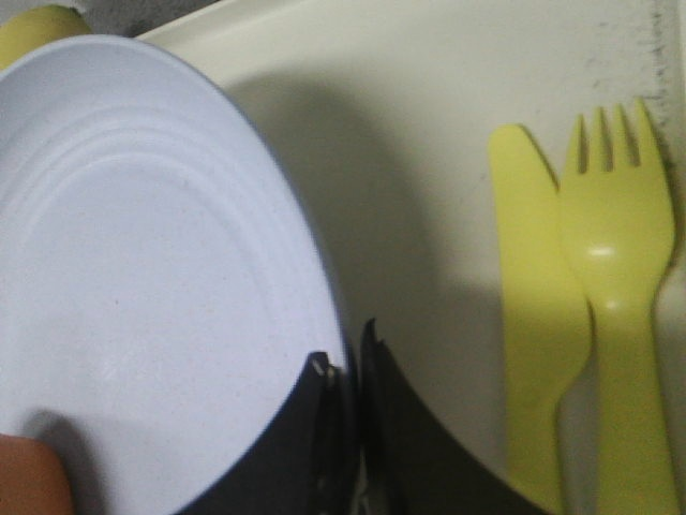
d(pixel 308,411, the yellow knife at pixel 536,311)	8 centimetres
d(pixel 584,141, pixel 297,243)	8 centimetres
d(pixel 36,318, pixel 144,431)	7 centimetres
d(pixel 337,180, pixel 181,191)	5 centimetres
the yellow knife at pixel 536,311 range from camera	14 centimetres
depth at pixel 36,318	21 centimetres
